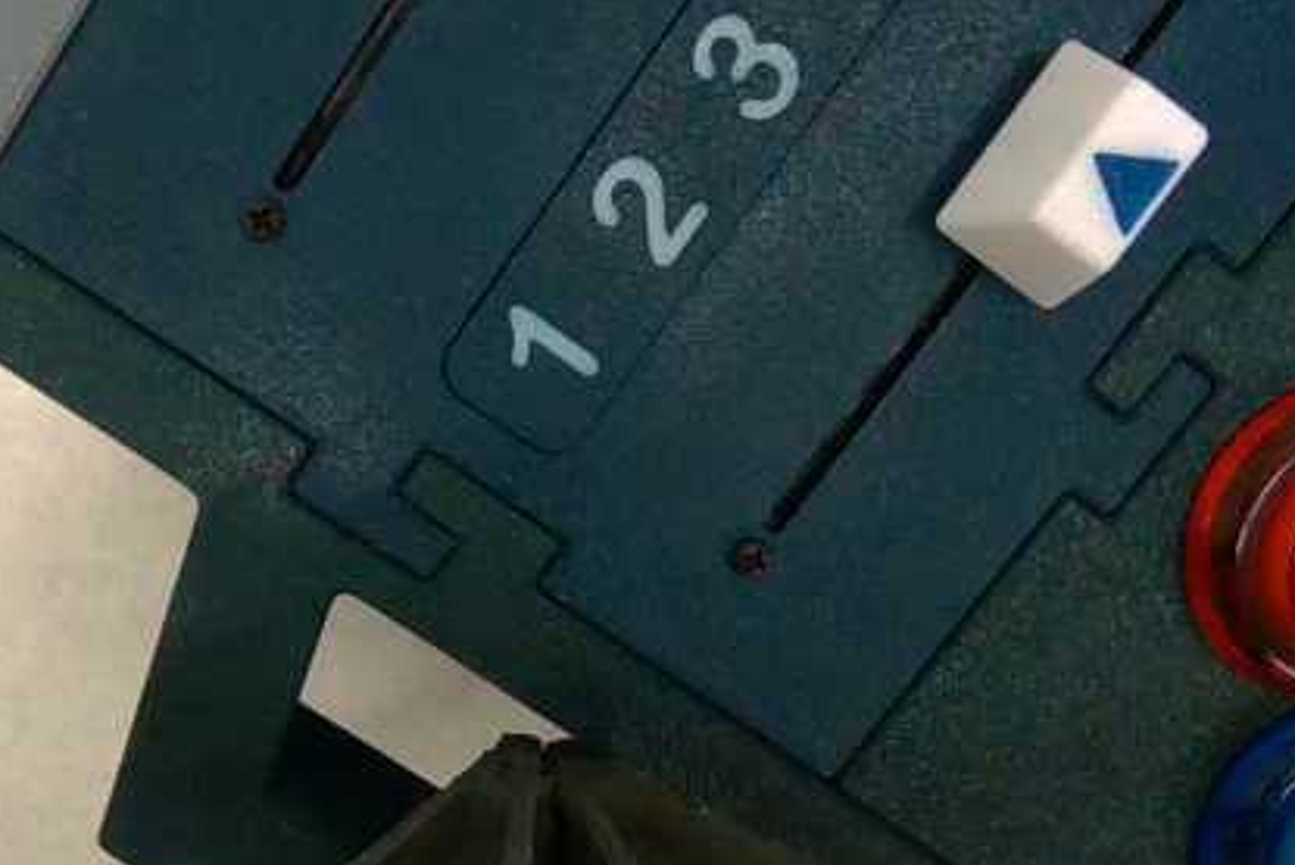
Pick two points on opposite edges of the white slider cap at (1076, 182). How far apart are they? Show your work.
Actual span ≈ 1.4 cm
Edge pixels: (999, 126), (1140, 229)
Span in pixels = √((1140 − 999)² + (229 − 126)²) = 175 px
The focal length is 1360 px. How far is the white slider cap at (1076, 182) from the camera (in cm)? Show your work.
Depth = focal length × actual span ÷ span in pixels = 1360 × 1.4 ÷ 175 = 10.9 cm
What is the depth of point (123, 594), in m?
0.156
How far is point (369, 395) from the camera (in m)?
0.117
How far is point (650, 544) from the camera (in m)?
0.123
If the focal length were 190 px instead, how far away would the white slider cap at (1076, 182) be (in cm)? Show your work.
Depth = focal length × actual span ÷ span in pixels = 190 × 1.4 ÷ 175 = 1.5 cm
